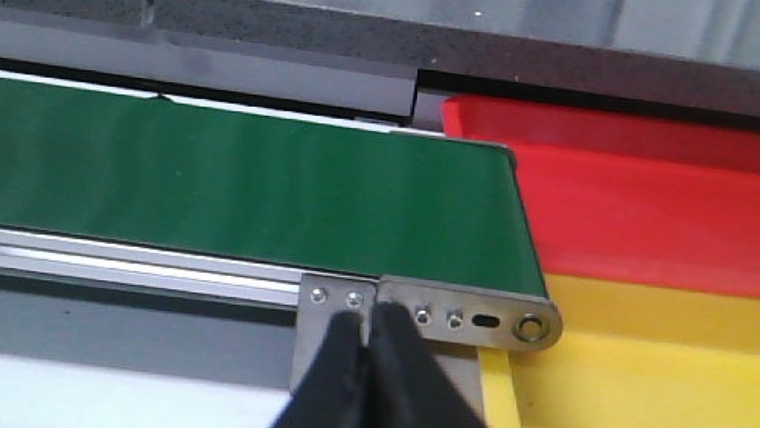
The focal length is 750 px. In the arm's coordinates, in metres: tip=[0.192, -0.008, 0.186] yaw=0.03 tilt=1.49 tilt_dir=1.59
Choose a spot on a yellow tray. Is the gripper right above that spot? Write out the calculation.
Yellow tray: at (689, 416)
Going straight down, the gripper lands: below the picture
Error right in the picture ≈ 0.171 m
Error up in the picture ≈ 0.187 m
Picture right, in the arm's axes = (cos(yaw), sin(yaw)) = (cos(0.03), sin(0.03)) = (1.000, 0.030)
Picture up, in the arm's axes = (-sin(yaw), cos(yaw)) = (-0.030, 1.000)
Move = error right * picture right + error up * picture up = 0.171 * (1.000, 0.030) + 0.187 * (-0.030, 1.000) = (0.165, 0.192) m
New position = tip + move = (0.192, -0.008) + (0.165, 0.192) = (0.357, 0.184) m
Length of the move = sqrt(0.165^2 + 0.192^2) = 0.253 m
Lined up (within 0.02 m)? 0.253 >= 0.02, so no
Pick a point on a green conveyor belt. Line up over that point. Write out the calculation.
Green conveyor belt: at (163, 172)
Going straight down, the gripper lands: below the picture
Error right in the picture ≈ -0.096 m
Error up in the picture ≈ 0.249 m
Picture right, in the arm's axes = (cos(yaw), sin(yaw)) = (cos(0.03), sin(0.03)) = (1.000, 0.030)
Picture up, in the arm's axes = (-sin(yaw), cos(yaw)) = (-0.030, 1.000)
Move = error right * picture right + error up * picture up = -0.096 * (1.000, 0.030) + 0.249 * (-0.030, 1.000) = (-0.103, 0.246) m
New position = tip + move = (0.192, -0.008) + (-0.103, 0.246) = (0.089, 0.238) m
Length of the move = sqrt((-0.103)^2 + 0.246^2) = 0.267 m
Lined up already (within 0.02 m)? 0.267 >= 0.02, so no
